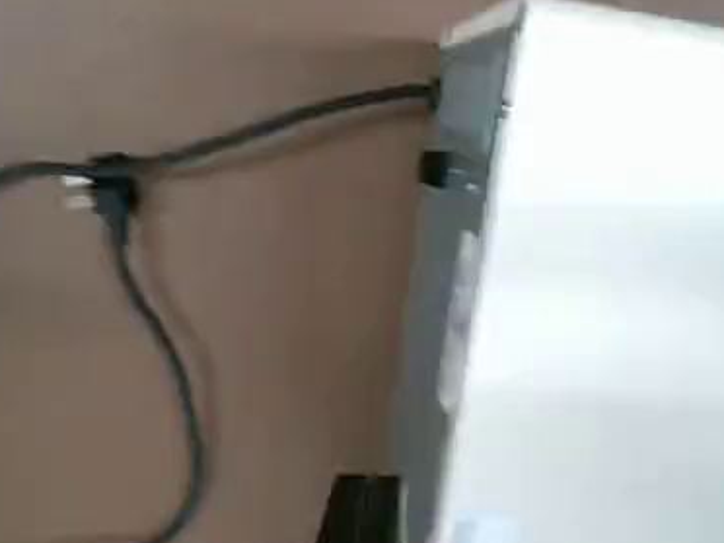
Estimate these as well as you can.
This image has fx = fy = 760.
### Find the depth of point (2, 526). Answer in millimeters. Number only.
504

### Find the depth of point (55, 460). Answer in millimeters. Number only.
495

### Find the depth of point (464, 396). Answer in millimeters. Number only.
269

### Find the depth of point (178, 205). Answer in millimeters. Number only.
461

### Find the depth of point (715, 522). Answer in millimeters. Number only.
287

### Find the depth of point (109, 353). Answer in millimeters. Number only.
480

